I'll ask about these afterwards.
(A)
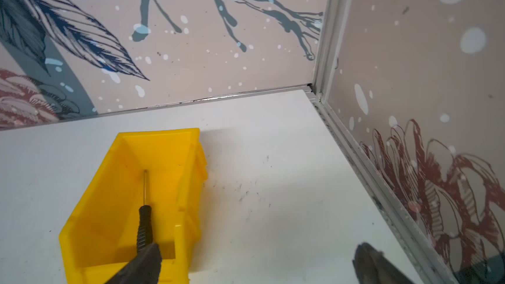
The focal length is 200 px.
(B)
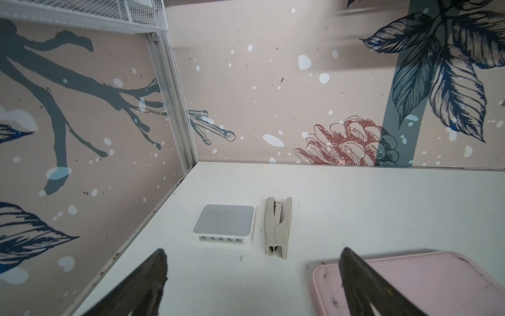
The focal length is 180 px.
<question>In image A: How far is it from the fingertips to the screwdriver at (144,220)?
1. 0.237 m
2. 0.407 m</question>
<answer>1.</answer>
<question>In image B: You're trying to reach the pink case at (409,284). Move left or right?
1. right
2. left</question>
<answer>1.</answer>
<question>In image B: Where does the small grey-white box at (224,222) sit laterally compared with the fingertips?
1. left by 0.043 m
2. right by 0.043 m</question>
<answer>1.</answer>
